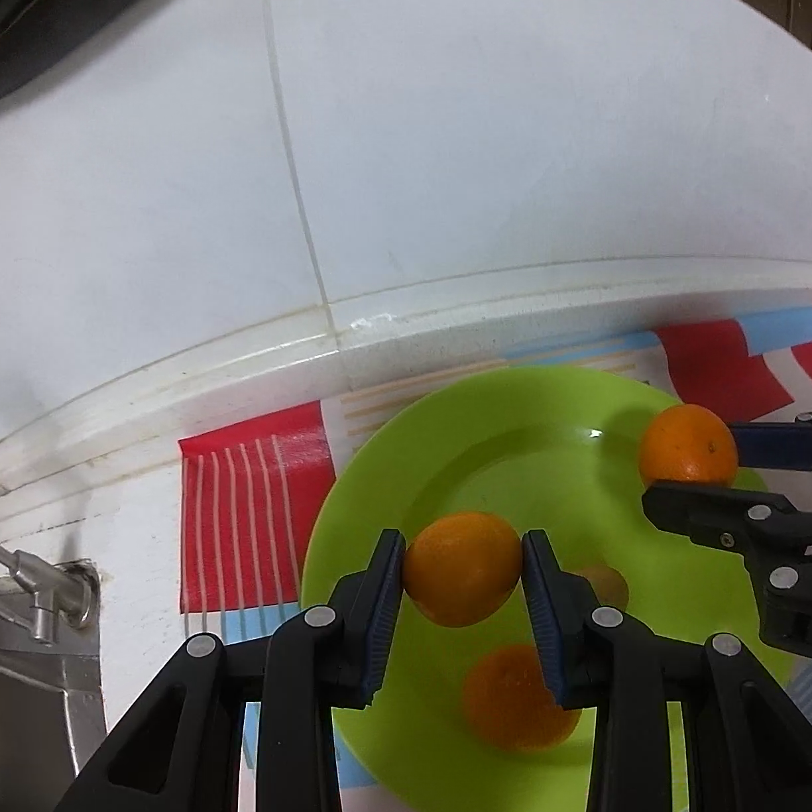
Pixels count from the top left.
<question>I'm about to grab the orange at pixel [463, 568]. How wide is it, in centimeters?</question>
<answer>3.3 cm or so.</answer>
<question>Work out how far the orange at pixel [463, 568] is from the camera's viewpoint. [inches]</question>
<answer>Maybe 3.9 in.</answer>
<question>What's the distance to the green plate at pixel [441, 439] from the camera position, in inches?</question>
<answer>The green plate at pixel [441, 439] sits about 7.3 in away.</answer>
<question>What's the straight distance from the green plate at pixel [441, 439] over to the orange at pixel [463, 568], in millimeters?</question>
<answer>~93 mm</answer>
